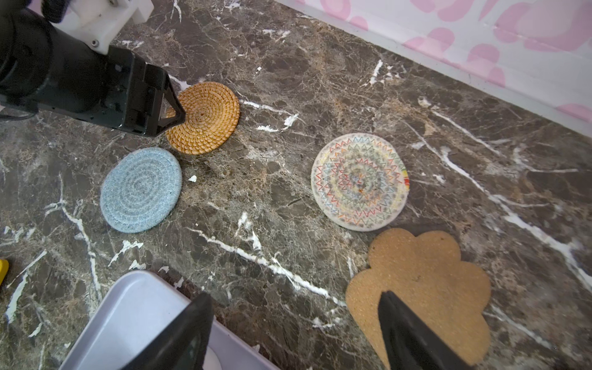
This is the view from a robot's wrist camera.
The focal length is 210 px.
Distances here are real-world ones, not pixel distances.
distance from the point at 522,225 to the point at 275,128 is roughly 27.7 cm
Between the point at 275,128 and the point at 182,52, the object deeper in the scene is the point at 182,52.
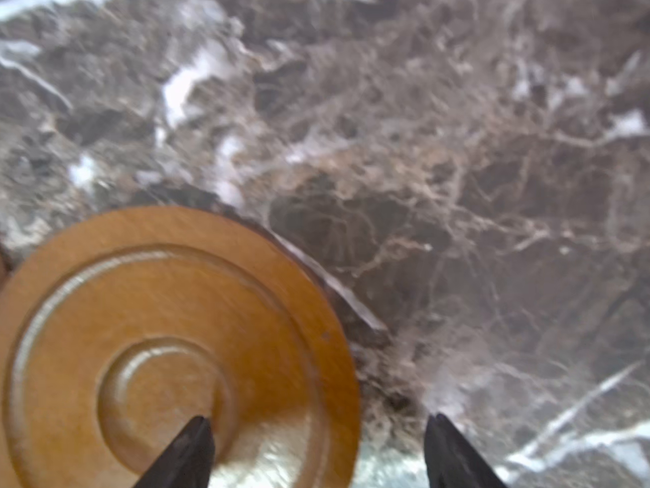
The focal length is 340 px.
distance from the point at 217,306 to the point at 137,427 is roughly 4.0 cm
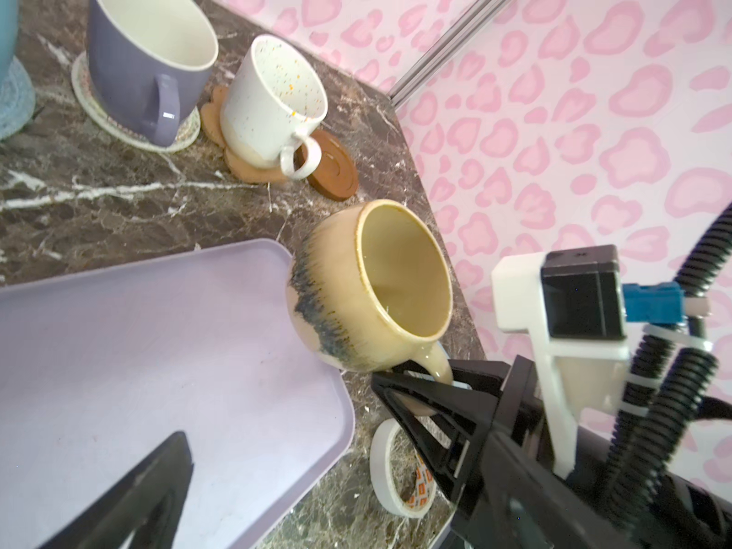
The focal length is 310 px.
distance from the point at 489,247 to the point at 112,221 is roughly 66.0 cm
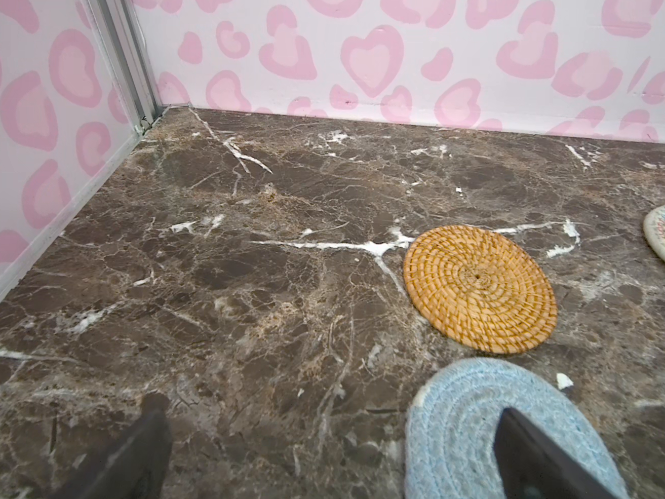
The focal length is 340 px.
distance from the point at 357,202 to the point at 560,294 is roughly 17.0 cm
